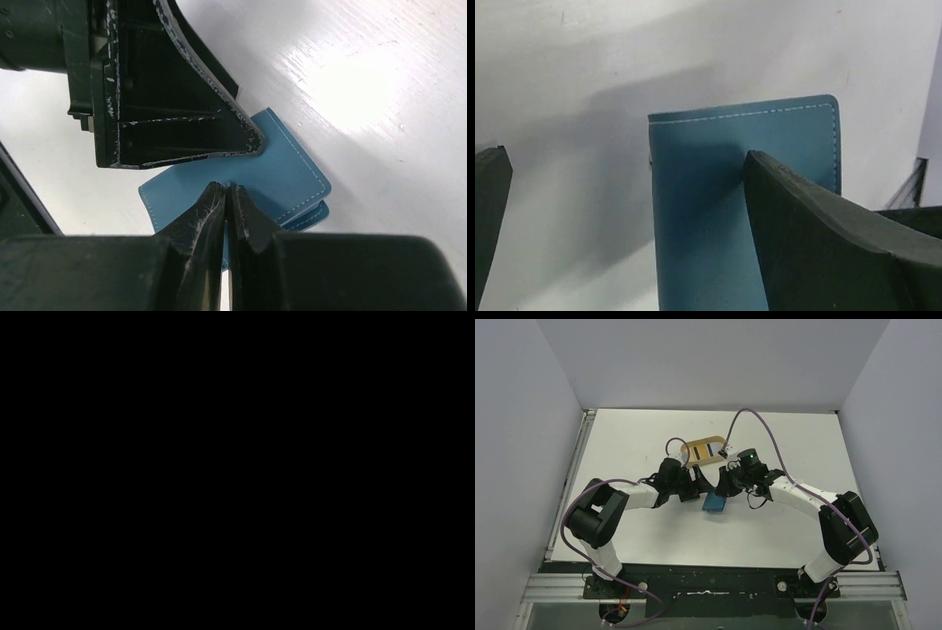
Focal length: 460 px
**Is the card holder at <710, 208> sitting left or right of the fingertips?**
Should be right.

